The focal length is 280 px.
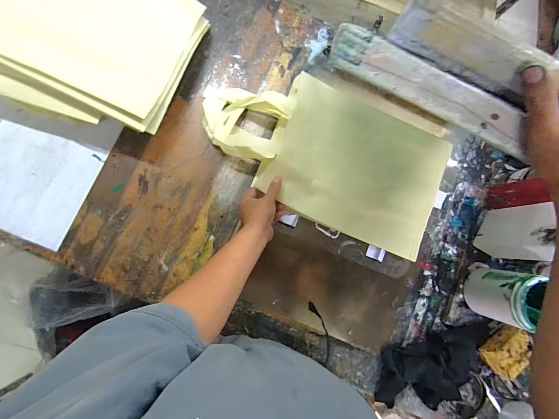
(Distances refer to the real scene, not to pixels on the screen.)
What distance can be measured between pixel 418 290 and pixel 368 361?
0.192m

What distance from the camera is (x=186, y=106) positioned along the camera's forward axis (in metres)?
0.624

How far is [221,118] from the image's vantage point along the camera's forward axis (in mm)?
610

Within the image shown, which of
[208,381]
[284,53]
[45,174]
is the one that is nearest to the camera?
[208,381]

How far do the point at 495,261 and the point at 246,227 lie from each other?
0.568 m

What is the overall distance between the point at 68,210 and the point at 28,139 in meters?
0.162

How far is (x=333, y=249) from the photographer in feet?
2.061

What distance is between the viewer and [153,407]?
20.6cm

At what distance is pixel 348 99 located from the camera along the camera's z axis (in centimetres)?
65.4

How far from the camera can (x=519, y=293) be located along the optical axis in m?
0.491

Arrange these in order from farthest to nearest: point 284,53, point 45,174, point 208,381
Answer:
point 284,53
point 45,174
point 208,381

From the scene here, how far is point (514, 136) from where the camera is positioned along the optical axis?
28.4 cm

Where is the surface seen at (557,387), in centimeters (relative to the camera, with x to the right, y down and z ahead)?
(25.1, 16.0, 25.3)

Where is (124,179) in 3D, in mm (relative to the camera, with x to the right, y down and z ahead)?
(-328, -64, 595)

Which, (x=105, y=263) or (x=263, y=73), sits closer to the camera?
(x=105, y=263)

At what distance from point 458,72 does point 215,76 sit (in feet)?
1.669

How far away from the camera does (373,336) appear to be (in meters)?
0.617

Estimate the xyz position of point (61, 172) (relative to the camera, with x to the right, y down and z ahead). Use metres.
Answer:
(-0.446, -0.075, 0.573)

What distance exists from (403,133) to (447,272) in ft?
1.108

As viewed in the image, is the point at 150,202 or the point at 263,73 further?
the point at 263,73

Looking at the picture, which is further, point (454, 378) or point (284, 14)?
point (284, 14)

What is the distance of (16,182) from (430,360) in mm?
928

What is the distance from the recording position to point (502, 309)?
57.9 cm
